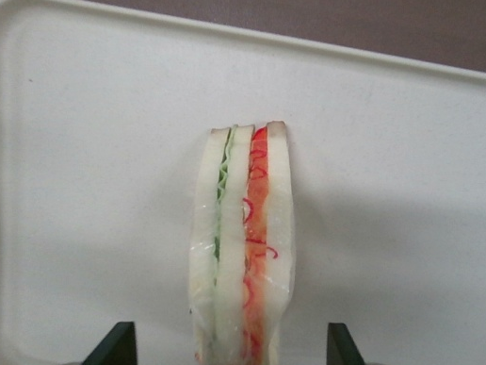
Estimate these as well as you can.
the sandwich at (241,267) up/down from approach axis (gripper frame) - Up by 0.028 meters.
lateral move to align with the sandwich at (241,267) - Right by 0.003 meters.
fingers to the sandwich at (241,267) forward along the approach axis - 0.005 meters.
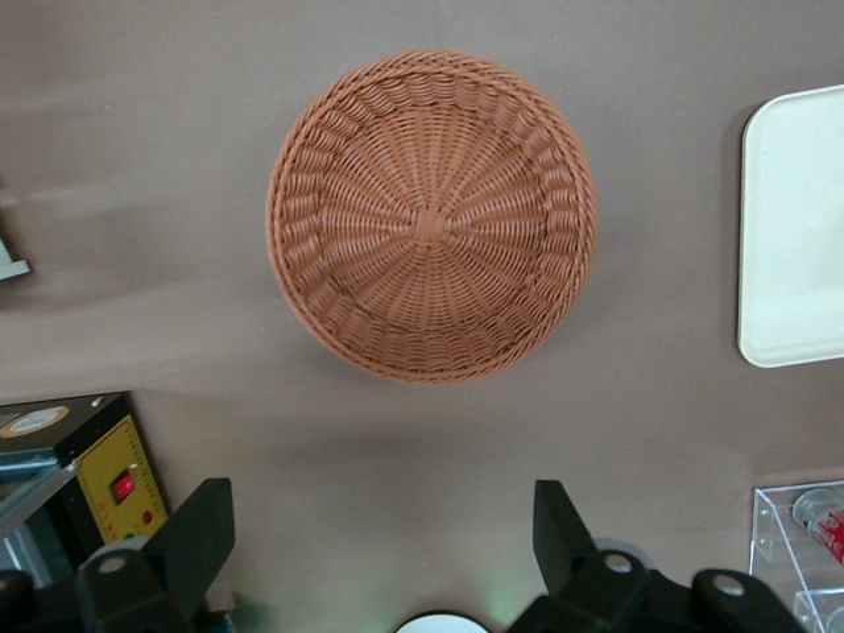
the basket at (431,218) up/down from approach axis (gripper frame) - Up by 0.097 meters.
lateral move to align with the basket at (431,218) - Right by 0.020 meters.
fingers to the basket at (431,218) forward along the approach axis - 0.347 meters.
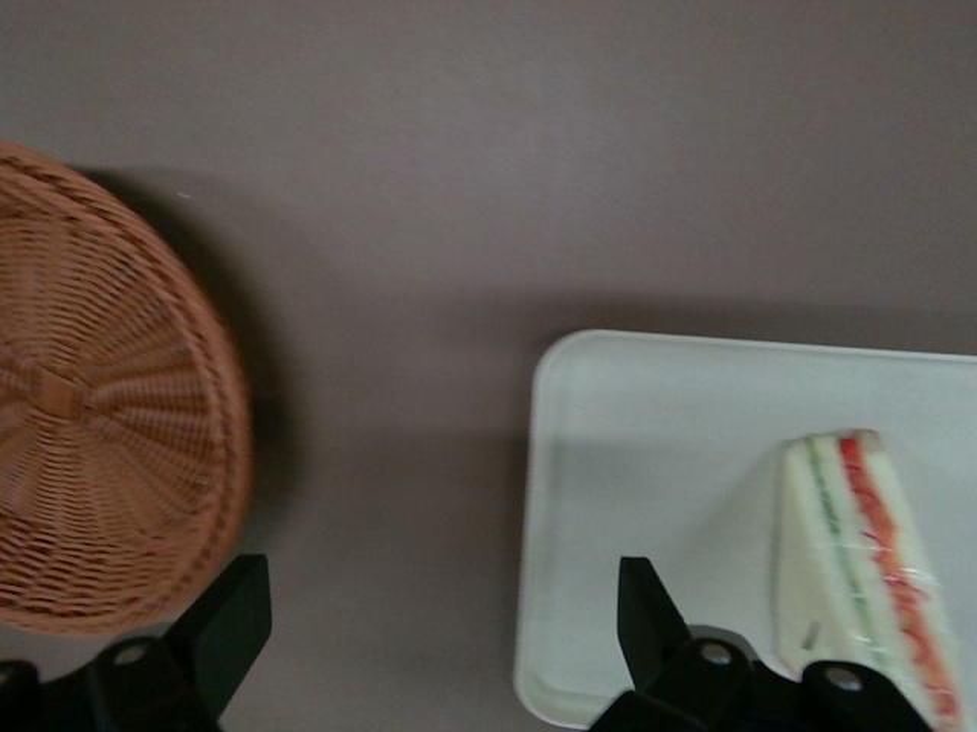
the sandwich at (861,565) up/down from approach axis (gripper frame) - Down by 0.058 meters.
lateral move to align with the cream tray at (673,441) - Right by 0.117 meters.
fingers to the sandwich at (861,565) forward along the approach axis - 0.109 meters.
